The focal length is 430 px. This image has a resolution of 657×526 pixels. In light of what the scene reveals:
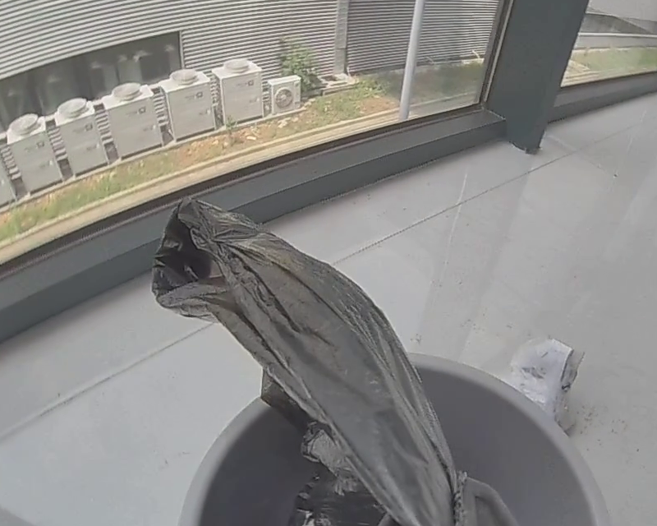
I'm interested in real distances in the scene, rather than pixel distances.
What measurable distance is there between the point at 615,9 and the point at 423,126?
915 millimetres

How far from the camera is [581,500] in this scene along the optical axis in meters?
0.197

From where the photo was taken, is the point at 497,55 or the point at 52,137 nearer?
the point at 52,137

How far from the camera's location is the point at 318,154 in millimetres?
786

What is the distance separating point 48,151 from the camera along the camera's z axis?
531 millimetres

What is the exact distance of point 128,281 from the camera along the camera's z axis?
633mm

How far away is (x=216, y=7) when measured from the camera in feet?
1.787

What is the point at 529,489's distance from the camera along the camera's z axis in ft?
0.773

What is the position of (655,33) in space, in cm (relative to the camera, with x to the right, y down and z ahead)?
(130.2, -98.6, 129.8)

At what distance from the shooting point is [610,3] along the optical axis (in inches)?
40.67

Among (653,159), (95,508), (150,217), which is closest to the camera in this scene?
(95,508)

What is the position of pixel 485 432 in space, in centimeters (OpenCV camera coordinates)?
(10.0, 11.3, 25.6)

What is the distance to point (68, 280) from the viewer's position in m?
0.572

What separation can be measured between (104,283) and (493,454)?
0.568 m

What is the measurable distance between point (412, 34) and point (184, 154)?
0.470m

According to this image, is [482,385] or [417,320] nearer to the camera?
[482,385]

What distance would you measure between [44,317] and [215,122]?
37.6 cm

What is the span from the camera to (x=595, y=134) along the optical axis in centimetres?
105.5

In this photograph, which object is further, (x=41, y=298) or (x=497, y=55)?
(x=497, y=55)

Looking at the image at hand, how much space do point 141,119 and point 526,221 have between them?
669 mm

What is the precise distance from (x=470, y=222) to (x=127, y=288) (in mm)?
576

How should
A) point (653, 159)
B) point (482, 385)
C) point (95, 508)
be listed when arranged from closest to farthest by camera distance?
point (482, 385), point (95, 508), point (653, 159)

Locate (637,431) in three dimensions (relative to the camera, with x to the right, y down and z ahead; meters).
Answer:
(0.393, 0.227, 0.438)
